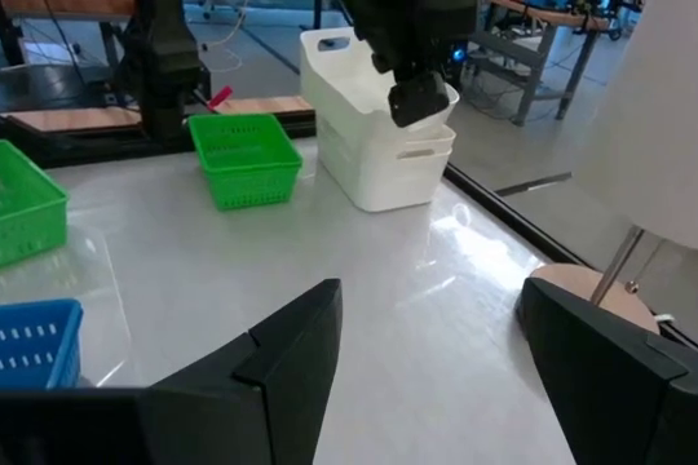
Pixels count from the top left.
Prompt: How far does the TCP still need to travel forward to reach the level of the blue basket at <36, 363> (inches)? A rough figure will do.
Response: It's 6 in.

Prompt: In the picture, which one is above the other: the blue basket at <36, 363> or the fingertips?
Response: The fingertips appear above the blue basket at <36, 363> in the picture.

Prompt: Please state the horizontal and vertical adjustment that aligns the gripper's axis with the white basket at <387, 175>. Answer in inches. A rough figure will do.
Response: It's 1 in to the left and 3 in down.

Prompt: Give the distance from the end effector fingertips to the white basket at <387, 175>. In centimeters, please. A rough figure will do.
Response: approx 45 cm

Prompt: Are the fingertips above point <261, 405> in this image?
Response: Yes.

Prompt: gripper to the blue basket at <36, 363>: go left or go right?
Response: Confirmed: left.

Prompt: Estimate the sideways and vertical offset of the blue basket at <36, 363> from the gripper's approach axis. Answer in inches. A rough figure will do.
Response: In gripper coordinates, pointing the fingers straight at the blue basket at <36, 363> calls for a shift of 11 in to the left and 6 in down.

